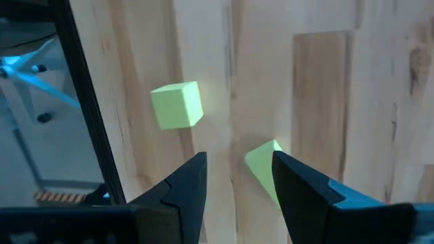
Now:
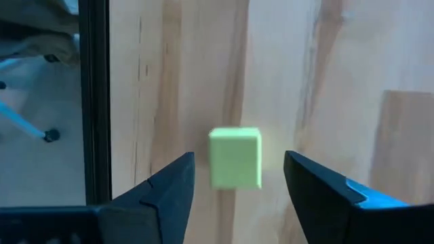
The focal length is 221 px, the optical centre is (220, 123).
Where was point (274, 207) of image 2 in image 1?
[221, 141]
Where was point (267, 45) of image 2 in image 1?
[190, 10]
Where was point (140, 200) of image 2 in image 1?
on the gripper
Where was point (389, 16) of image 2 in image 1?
out of view
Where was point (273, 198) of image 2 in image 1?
[219, 134]
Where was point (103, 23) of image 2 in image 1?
[68, 14]
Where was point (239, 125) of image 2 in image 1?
[182, 80]
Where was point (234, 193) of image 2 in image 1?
[191, 133]
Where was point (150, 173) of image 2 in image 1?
[130, 125]
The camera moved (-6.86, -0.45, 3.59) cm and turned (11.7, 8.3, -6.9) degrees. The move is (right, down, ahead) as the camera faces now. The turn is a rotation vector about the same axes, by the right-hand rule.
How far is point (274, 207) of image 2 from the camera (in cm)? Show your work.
In image 1: (221, 141)
Lens distortion: small
With the camera's turn undone = (221, 141) rotated by (-11.7, -8.3, 6.9) degrees = (183, 186)
Parallax in x = 183 - 274 = -91 px
Pixels from centre = 183 - 220 = -37 px
Depth = (focal length × move right - pixels from centre × move ahead) / parallax = (221 × (-6.86) - (-37) × 3.59) / (-91) = (-1516.06 - (-132.83)) / (-91) = -1383.23 / (-91) = 15.2 cm
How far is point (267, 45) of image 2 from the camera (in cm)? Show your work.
In image 1: (190, 10)
Lens distortion: small
With the camera's turn undone = (190, 10) rotated by (-11.7, -8.3, 6.9) degrees = (171, 56)
Parallax in x = 171 - 267 = -96 px
Pixels from centre = 171 - 220 = -49 px
Depth = (focal length × move right - pixels from centre × move ahead) / parallax = (221 × (-6.86) - (-49) × 3.59) / (-96) = (-1516.06 - (-175.91)) / (-96) = -1340.15 / (-96) = 14.0 cm
